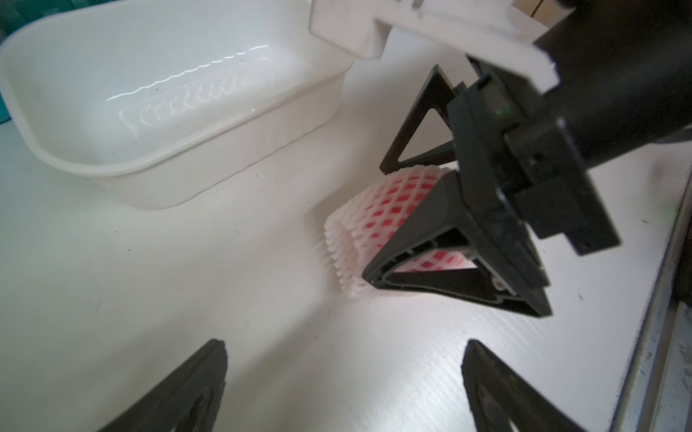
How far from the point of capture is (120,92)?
0.751 feet

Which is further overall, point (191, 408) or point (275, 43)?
point (275, 43)

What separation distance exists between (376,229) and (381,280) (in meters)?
0.030

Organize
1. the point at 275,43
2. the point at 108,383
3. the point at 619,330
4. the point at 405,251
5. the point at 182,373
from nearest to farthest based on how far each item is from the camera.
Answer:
1. the point at 182,373
2. the point at 405,251
3. the point at 108,383
4. the point at 619,330
5. the point at 275,43

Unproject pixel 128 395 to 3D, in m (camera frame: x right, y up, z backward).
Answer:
(-0.130, -0.102, -0.145)

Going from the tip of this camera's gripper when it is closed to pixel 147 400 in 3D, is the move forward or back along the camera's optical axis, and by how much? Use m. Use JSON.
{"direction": "back", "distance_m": 0.030}

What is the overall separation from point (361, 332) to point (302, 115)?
17.6 centimetres

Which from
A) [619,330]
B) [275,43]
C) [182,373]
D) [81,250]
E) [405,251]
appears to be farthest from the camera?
[275,43]

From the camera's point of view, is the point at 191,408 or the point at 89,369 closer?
the point at 191,408

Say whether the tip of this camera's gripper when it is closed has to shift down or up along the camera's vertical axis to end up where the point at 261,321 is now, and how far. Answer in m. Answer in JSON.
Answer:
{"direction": "down", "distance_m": 0.021}

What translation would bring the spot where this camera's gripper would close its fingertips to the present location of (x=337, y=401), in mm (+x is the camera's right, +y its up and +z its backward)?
(-5, -64, -63)

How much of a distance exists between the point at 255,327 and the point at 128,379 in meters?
0.076

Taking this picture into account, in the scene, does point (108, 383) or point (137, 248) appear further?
point (137, 248)

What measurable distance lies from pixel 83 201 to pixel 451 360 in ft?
1.001

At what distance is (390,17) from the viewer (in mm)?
83

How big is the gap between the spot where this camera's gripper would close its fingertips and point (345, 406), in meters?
0.091

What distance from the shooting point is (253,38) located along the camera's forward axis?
0.915 ft

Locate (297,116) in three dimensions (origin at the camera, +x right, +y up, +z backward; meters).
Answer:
(-0.042, 0.081, -0.213)

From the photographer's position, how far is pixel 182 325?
0.537ft

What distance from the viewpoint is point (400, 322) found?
0.184 m

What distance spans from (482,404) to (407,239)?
0.062 meters

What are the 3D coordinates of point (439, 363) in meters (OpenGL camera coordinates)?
(0.069, -0.102, -0.175)

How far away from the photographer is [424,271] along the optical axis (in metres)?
0.142

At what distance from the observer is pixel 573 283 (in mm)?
220

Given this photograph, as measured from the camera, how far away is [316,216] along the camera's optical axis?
0.695 feet

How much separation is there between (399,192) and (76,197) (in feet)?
0.820

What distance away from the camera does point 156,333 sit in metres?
0.160
